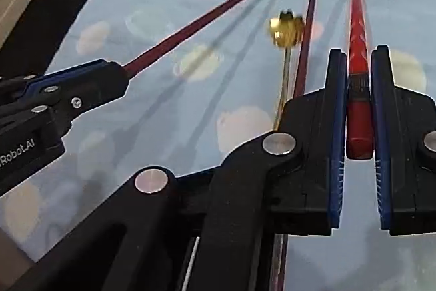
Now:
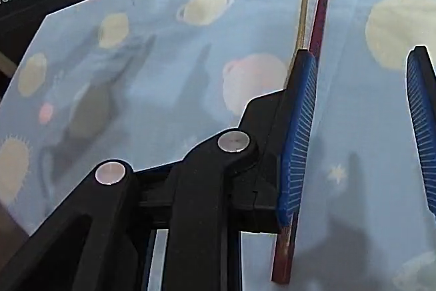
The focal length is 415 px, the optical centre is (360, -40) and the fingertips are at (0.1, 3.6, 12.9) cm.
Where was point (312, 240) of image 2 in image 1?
[299, 268]
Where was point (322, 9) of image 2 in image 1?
[302, 65]
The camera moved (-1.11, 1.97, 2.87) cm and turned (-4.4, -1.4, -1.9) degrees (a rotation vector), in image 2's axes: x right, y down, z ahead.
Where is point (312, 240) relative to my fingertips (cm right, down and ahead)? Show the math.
Same point in image 1: (299, 268)
Lens distortion: too large to triangulate
Depth by eye: about 15.8 cm
Right of the camera: about -2.2 cm
Down from the camera: about 12.9 cm
From the fingertips = (right, down, depth) - fingertips = (-2.2, 12.9, 15.8) - (0.1, 3.6, 12.9) = (-2.3, 9.3, 2.9) cm
Between the fingers? no
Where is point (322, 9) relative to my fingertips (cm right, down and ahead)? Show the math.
Same point in image 1: (302, 65)
Lens distortion: too large to triangulate
Depth by eye: about 25.1 cm
Right of the camera = (x - centre x) * depth / focal length = (322 - 360) * 25.1 / 415 = -2.3 cm
Down from the camera = (y - centre y) * depth / focal length = (9 - (-40)) * 25.1 / 415 = 3.0 cm
From the fingertips = (right, down, depth) - fingertips = (-2.3, 3.0, 25.1) - (0.1, 3.6, 12.9) = (-2.4, -0.6, 12.2) cm
Between the fingers? no
